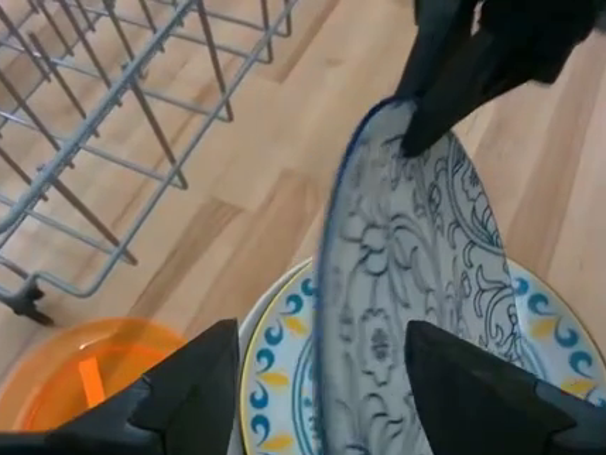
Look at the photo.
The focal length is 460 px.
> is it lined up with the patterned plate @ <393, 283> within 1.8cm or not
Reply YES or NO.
NO
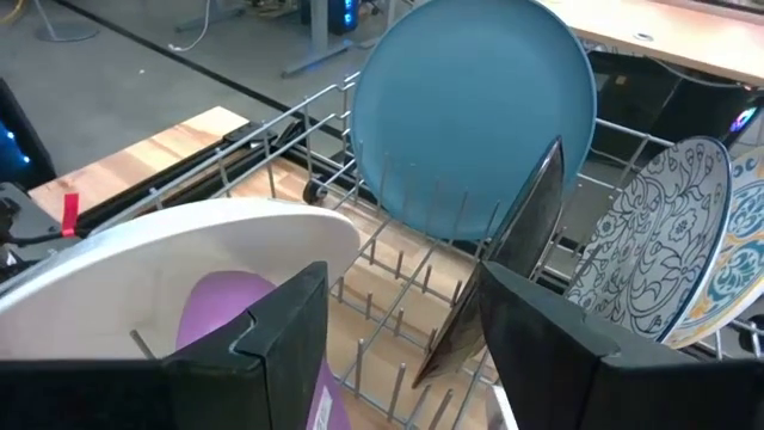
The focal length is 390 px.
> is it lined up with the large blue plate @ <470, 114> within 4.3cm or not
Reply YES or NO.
NO
